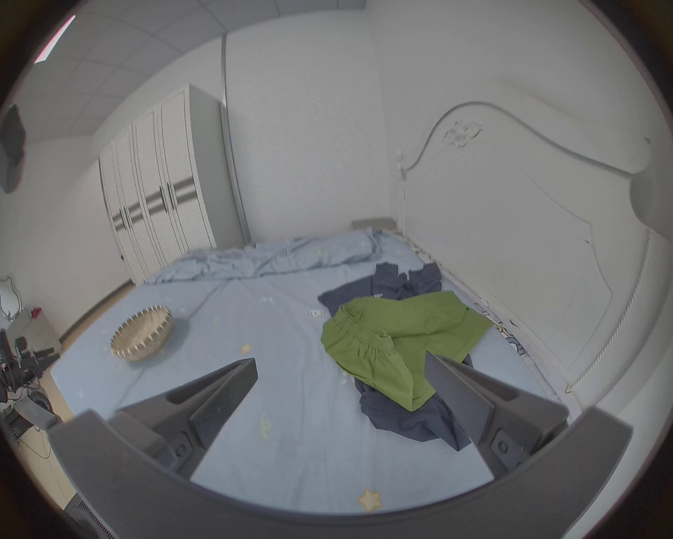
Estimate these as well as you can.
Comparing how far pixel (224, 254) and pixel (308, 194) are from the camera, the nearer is pixel (224, 254).
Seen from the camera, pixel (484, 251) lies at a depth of 1.6ft.
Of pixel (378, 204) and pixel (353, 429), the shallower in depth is pixel (353, 429).
